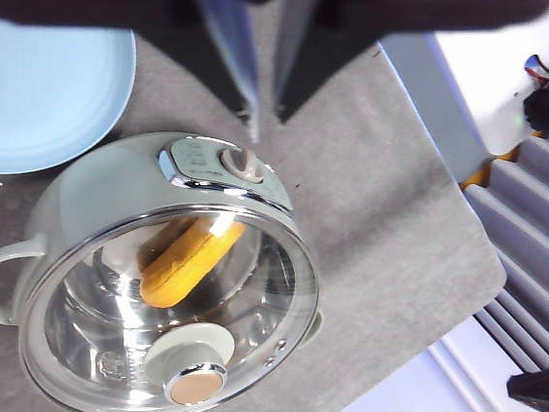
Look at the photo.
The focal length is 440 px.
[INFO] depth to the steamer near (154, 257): 16.3 in
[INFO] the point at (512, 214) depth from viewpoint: 61.2 in
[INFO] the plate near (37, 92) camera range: 13.5 in
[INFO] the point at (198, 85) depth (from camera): 15.4 in
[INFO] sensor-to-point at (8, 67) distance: 12.9 in
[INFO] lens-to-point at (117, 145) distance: 14.0 in
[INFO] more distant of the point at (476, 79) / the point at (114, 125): the point at (476, 79)
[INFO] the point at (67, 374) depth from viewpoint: 13.9 in
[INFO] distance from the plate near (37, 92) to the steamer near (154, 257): 6.8 in
